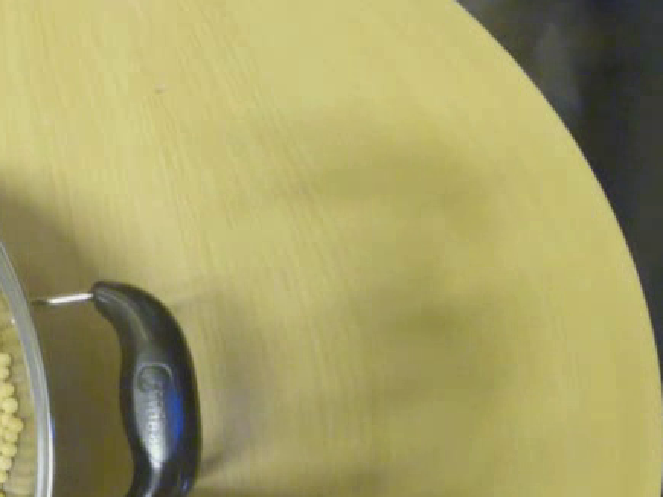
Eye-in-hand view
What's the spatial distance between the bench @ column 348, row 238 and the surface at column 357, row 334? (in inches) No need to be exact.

roughly 2 in

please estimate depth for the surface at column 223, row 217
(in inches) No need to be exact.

roughly 9 in

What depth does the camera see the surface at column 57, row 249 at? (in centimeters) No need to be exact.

roughly 19 cm

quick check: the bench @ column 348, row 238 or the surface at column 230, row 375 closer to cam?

the surface at column 230, row 375

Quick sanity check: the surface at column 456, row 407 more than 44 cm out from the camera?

no

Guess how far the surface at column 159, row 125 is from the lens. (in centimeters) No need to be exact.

roughly 23 cm

